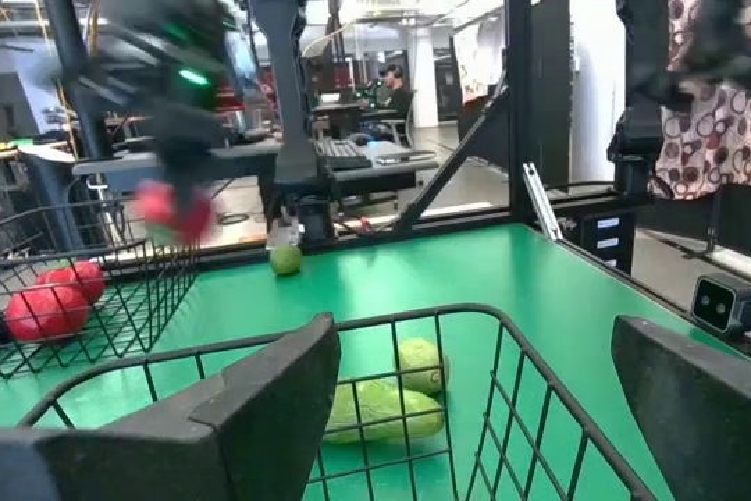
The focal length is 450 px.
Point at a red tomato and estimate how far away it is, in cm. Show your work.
Pixel: (46, 315)
Edges: (47, 287), (47, 341)
Apparent span = 341 − 287 = 54 px
True span ≈ 6.2 cm
Distance from the camera = focal length × true span ÷ apparent span = 450 × 6.2 ÷ 54 = 51.7 cm
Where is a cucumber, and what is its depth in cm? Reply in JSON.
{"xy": [376, 391], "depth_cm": 32.7}
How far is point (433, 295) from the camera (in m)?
0.578
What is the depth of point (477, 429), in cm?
34.2
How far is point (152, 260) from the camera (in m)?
0.721
